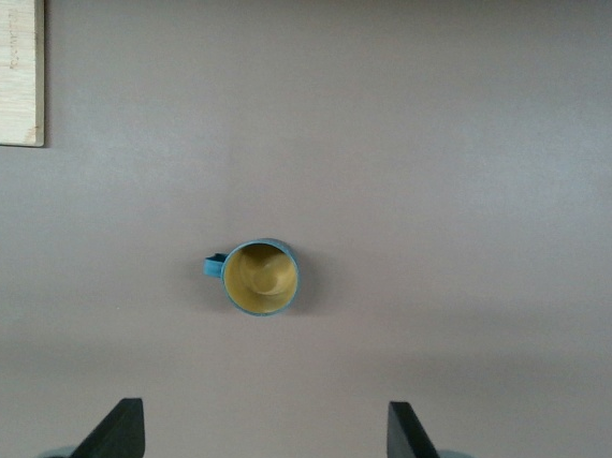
| the cup left/right of gripper | left |
| TCP advance needed to reach the handle | 307 millimeters |
| fingertip plane to the cup | 383 millimeters |
| the handle left/right of gripper | left |
